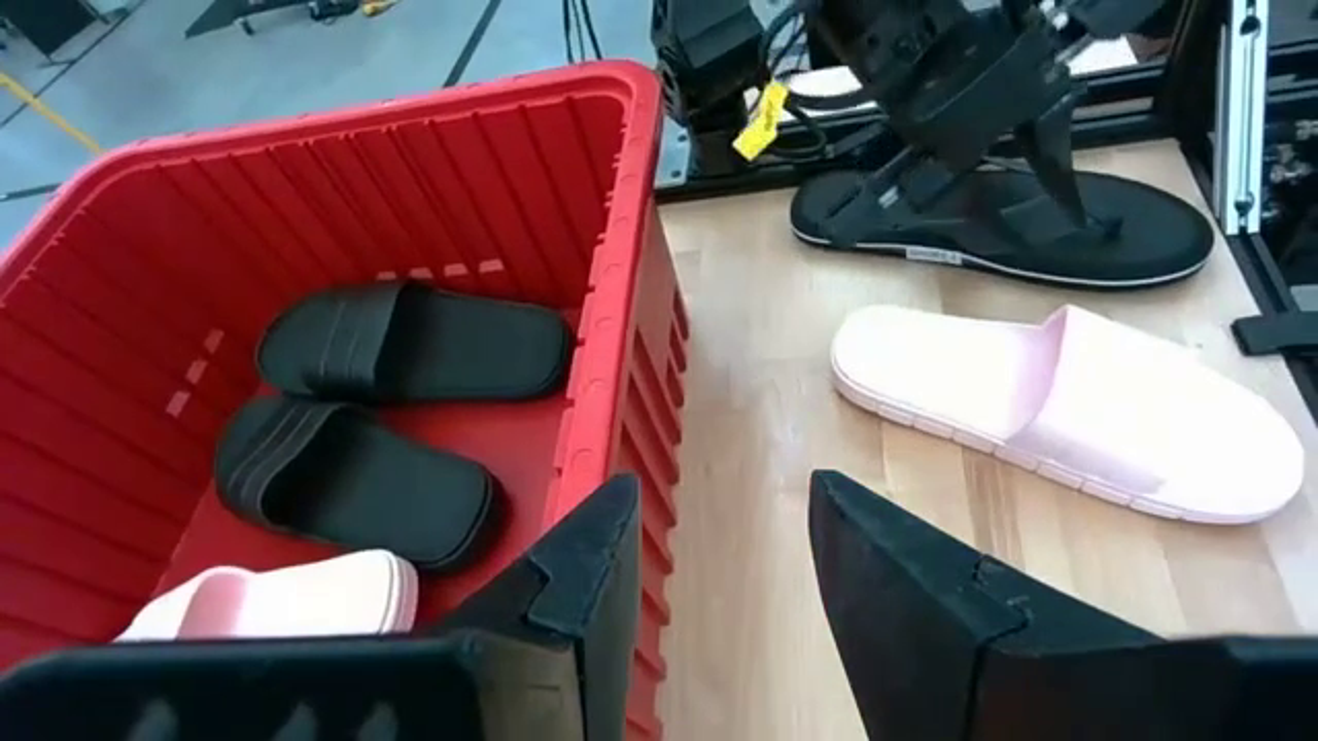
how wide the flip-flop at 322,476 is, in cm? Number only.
9.2
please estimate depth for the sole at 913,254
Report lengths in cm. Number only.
51.2
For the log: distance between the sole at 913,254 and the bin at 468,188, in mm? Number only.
336
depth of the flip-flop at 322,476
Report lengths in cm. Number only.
47.9
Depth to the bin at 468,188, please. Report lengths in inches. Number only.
18.7
